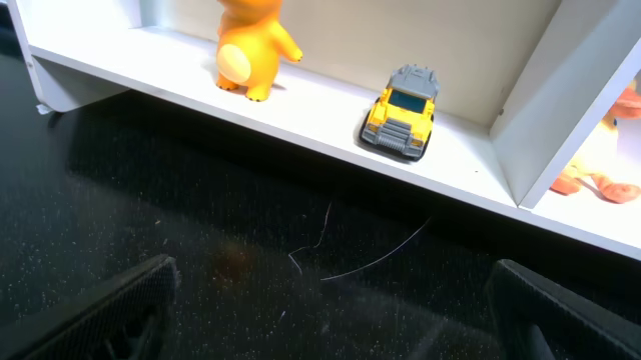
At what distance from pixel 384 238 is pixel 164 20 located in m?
0.466

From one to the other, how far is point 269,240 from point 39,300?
0.177 metres

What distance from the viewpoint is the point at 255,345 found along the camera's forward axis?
0.757ft

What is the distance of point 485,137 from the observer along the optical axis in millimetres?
391

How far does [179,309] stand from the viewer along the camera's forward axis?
240 millimetres

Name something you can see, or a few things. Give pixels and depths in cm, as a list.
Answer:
- orange duck (250, 50): 31.5 cm

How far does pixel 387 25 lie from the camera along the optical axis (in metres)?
0.407

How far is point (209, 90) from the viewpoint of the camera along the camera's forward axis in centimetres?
34.7

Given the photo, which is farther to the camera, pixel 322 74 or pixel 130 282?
pixel 322 74

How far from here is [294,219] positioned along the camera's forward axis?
35.0 centimetres

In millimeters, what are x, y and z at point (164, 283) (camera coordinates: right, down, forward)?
(-43, 30, 93)

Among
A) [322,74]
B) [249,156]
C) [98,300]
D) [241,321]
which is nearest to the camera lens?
[98,300]

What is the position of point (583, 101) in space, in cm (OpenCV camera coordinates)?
(20.1, -5.9, 24.0)

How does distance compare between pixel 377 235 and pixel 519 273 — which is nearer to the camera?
pixel 519 273

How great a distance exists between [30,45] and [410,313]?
0.485 meters

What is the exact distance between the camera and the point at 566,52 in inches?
11.33

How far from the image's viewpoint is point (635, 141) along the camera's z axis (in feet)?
1.167

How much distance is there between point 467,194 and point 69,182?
0.384 m
